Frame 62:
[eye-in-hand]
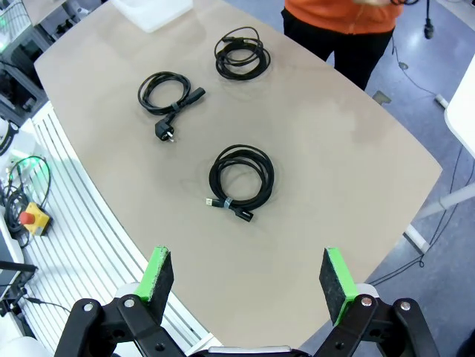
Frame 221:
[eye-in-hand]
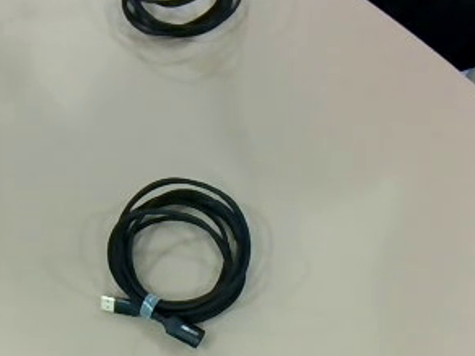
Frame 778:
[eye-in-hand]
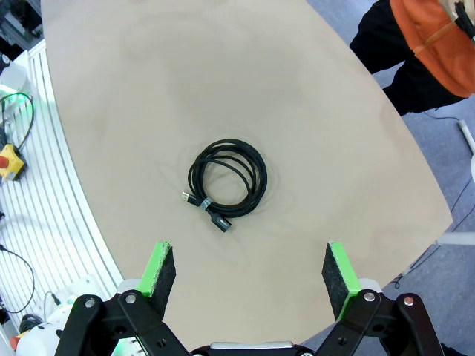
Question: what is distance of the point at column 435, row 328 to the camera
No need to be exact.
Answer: Approximately 1.16 m.

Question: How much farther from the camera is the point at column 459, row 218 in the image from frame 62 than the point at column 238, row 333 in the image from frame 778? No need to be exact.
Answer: 0.84 m.

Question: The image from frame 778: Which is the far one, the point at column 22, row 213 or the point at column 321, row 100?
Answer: The point at column 22, row 213.

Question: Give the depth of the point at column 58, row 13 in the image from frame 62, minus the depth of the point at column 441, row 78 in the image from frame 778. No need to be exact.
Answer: 1.57 m.

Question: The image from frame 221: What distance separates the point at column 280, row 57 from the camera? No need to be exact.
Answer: Approximately 0.62 m.

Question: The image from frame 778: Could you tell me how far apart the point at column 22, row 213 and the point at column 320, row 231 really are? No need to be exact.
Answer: Approximately 0.78 m.

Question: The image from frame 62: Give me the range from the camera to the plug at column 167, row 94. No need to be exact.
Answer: Approximately 0.61 m.

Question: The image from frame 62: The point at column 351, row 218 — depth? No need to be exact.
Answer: Approximately 0.49 m.

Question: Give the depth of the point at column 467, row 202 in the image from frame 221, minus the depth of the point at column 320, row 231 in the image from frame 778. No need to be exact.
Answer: 0.12 m.

